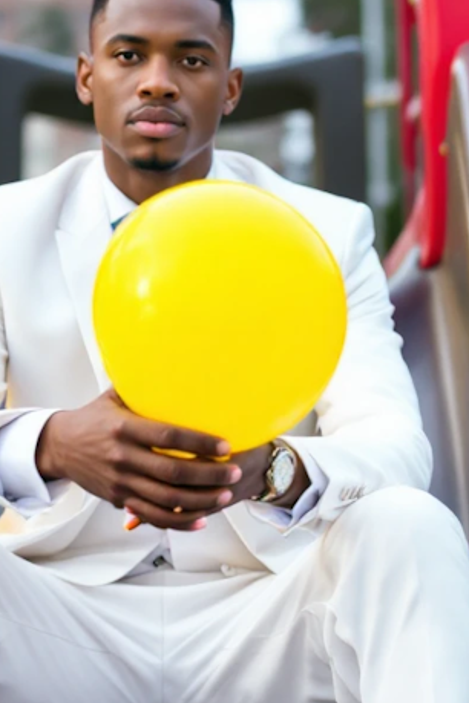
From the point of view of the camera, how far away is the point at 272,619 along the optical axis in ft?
7.15

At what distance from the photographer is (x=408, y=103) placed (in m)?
5.30

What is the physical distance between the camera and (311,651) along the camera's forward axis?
2.14 meters

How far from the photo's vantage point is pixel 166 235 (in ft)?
5.86

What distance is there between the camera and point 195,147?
256 centimetres

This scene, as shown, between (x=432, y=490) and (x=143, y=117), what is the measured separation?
2.80ft

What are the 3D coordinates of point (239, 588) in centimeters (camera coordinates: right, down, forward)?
(1, 35, 236)

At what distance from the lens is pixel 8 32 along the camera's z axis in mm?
51194

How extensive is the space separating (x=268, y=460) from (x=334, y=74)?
11.7ft

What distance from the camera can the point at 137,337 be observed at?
179 centimetres

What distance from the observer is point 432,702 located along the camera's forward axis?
1.87 meters

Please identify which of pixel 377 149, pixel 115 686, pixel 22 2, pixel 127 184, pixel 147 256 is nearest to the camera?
pixel 147 256

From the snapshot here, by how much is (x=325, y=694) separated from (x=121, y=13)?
1127mm

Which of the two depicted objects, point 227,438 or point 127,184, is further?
point 127,184

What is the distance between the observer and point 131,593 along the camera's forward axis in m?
2.31

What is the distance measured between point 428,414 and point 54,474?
111 cm

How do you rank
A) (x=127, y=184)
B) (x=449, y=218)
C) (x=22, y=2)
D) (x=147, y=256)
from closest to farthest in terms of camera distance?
(x=147, y=256)
(x=127, y=184)
(x=449, y=218)
(x=22, y=2)

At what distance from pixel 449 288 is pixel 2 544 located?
1.20m

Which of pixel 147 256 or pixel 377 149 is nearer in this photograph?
pixel 147 256

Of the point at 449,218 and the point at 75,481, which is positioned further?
the point at 449,218

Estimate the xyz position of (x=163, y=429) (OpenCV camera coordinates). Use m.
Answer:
(-0.08, 0.09, 1.85)

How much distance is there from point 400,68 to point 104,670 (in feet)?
12.9

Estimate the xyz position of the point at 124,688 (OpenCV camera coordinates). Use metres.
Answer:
(-0.15, 0.46, 2.22)
